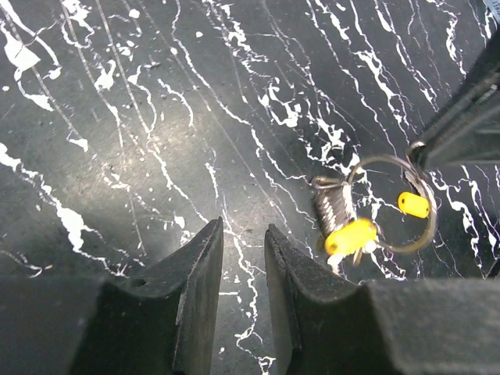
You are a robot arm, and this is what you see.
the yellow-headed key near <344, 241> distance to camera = 26.8 centimeters
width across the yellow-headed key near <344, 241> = 2.3 centimeters
